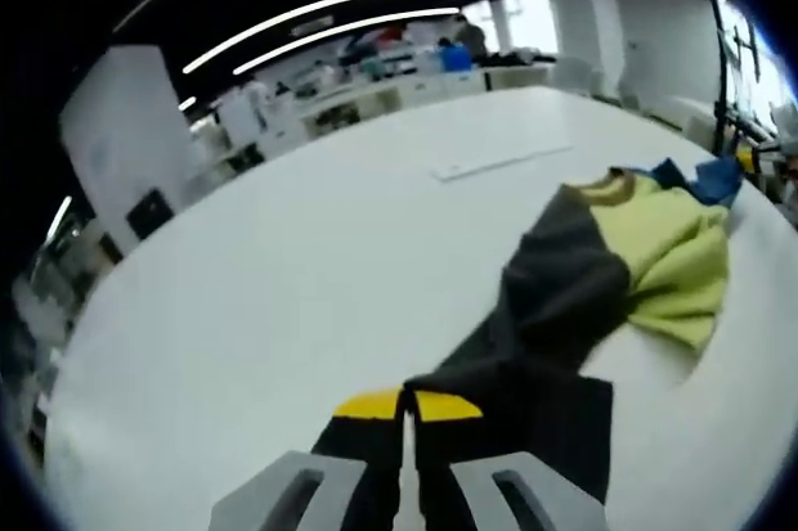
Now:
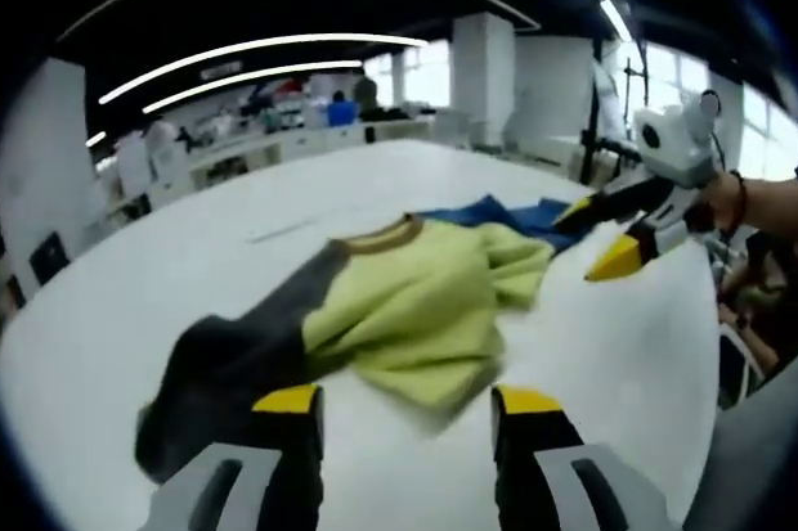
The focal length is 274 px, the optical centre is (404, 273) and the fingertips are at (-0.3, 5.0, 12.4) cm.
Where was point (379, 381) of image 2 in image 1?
[651, 326]
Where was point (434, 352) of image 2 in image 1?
[696, 303]
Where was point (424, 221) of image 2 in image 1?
[635, 177]
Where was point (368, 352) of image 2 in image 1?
[644, 300]
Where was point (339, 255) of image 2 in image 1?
[580, 204]
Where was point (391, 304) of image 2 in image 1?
[669, 256]
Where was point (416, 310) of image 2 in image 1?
[689, 265]
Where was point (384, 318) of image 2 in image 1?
[666, 269]
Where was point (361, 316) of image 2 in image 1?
[649, 266]
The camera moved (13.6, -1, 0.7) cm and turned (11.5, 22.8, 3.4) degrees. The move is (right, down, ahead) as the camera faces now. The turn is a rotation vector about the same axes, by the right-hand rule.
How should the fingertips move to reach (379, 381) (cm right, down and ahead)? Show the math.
In image 1: (651, 326)
Lens distortion: too large to triangulate
Depth by eye ≈ 17.4 cm
Right of the camera ≈ -1.7 cm
Down from the camera ≈ 7.3 cm
From the fingertips = (right, down, depth) - fingertips = (-1.7, 7.3, 17.4) - (-0.3, 5.0, 12.4) = (-1.4, 2.3, 5.0) cm
Between the fingers? no
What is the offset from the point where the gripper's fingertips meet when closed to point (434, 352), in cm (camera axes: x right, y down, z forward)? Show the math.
In image 1: (696, 303)
Lens distortion: too large to triangulate
Depth by eye ≈ 16.9 cm
Right of the camera ≈ 1.9 cm
Down from the camera ≈ 5.1 cm
From the fingertips = (right, down, depth) - fingertips = (1.9, 5.1, 16.9) - (-0.3, 5.0, 12.4) = (2.2, 0.1, 4.5) cm
Between the fingers? no
